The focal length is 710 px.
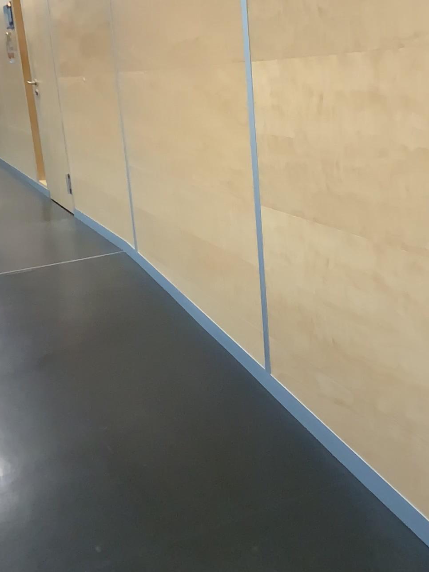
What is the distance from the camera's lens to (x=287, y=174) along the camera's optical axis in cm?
229

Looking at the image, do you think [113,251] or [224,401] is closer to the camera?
[224,401]

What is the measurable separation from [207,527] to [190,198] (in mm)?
1540

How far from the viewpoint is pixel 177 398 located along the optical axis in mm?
2712

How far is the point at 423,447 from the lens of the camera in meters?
1.89

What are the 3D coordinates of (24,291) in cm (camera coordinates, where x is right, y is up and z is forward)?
(-102, -3, 381)

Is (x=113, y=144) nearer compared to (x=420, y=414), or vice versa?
(x=420, y=414)

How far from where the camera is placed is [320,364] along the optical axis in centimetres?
234

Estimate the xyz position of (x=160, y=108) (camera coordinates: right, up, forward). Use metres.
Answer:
(-0.26, 0.84, 3.30)

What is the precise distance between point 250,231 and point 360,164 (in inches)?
31.1

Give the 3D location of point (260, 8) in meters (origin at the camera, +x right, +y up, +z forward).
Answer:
(0.15, 0.90, 2.22)

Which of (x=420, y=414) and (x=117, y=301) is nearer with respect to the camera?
(x=420, y=414)

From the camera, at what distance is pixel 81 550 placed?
197 cm

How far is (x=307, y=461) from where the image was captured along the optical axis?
2311 mm

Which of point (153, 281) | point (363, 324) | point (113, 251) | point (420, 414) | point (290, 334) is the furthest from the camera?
point (113, 251)

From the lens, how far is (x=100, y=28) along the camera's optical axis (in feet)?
13.1

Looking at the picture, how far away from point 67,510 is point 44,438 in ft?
1.36

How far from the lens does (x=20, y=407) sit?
2684 millimetres

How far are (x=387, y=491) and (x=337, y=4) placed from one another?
1.38 meters

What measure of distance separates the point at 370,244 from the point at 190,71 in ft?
4.35

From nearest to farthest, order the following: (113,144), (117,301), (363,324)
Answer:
(363,324)
(117,301)
(113,144)

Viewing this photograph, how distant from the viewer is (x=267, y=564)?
1.90 metres

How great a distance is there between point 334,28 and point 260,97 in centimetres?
51
